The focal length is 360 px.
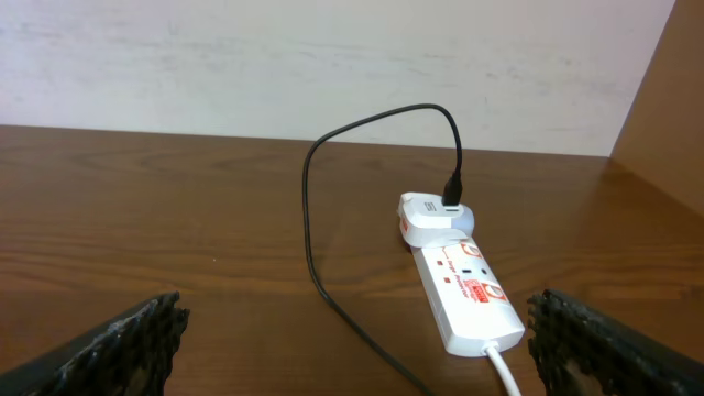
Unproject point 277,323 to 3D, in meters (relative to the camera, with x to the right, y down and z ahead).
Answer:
(-0.058, 0.104, 0.292)

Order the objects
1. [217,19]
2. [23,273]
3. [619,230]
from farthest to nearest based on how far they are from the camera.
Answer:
[217,19], [619,230], [23,273]

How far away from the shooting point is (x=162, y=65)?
537 millimetres

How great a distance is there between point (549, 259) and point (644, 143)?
38.5 cm

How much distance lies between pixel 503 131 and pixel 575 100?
0.130 meters

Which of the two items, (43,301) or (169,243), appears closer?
(43,301)

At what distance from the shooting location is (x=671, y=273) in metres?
0.380

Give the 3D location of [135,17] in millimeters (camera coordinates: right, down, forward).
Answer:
(-303, -255, 502)

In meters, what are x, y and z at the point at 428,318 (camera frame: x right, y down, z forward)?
(0.068, 0.104, 0.304)

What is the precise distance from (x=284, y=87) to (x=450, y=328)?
0.441 meters

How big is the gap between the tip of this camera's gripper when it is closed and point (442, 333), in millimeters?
219

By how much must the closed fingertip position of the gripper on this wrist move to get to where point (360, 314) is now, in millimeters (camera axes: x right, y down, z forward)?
(10, 66, 210)

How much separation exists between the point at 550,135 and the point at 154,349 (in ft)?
2.317

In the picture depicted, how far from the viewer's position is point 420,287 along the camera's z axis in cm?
33.5

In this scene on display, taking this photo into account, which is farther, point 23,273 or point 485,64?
point 485,64

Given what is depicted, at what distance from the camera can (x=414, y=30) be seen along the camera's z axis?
537mm

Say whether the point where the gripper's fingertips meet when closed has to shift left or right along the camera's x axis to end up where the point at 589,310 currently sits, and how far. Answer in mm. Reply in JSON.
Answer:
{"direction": "right", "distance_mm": 51}

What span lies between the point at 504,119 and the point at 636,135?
9.05 inches

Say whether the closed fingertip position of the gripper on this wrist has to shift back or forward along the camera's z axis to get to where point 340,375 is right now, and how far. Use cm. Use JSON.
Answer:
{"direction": "forward", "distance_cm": 16.1}

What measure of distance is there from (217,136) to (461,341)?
0.501 m

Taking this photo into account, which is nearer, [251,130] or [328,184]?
[328,184]

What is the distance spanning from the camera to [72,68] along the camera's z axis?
0.529 m

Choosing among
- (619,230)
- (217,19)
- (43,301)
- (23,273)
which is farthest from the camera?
(217,19)

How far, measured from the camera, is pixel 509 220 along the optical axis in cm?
44.9

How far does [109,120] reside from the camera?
22.54 inches

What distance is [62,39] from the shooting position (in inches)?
20.04

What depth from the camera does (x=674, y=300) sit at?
1.129ft
